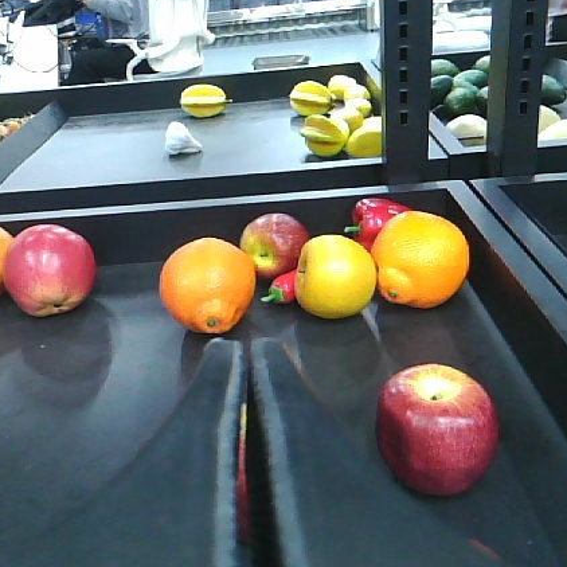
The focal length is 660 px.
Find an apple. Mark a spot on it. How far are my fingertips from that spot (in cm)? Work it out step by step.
Where the fingertips would meet: at (244, 389), depth ≈ 12.0 cm
Apple: at (437, 422), depth ≈ 41.8 cm
Ahead = object depth - fingertip depth = 41.8 - 12.0 = 29.8 cm
Right of the fingertips ≈ 12.1 cm
Down from the fingertips ≈ 9.4 cm
Distance = sqrt(ahead^2 + right^2 + down^2) = sqrt(29.8^2 + 12.1^2 + 9.4^2) = 33.5 cm
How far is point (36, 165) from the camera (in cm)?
127.5
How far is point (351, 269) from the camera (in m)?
0.63
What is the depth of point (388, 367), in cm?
58.6
